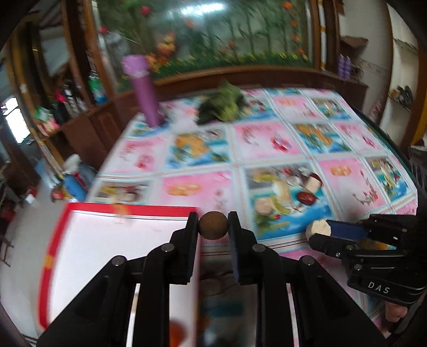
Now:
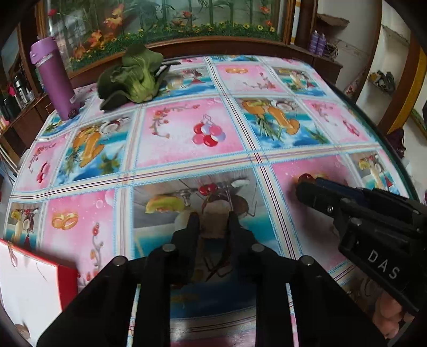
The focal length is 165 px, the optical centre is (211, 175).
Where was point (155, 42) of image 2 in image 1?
[207, 70]
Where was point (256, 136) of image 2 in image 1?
[308, 146]
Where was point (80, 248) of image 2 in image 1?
[205, 204]
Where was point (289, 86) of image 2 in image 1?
[324, 114]
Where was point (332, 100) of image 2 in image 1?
[355, 122]
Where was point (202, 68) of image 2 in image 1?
[263, 100]
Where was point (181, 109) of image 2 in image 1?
[258, 128]
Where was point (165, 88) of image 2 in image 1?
[240, 113]
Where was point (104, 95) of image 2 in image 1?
[201, 112]
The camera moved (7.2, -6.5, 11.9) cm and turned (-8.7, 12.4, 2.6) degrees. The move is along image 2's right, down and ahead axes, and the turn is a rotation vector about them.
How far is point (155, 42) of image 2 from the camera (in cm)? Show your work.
In image 1: (207, 70)
Lens distortion: too large to triangulate
Estimated depth: about 76.7 cm
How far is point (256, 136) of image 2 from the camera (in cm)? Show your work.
In image 1: (308, 146)
Lens distortion: too large to triangulate
Estimated depth: about 19.5 cm
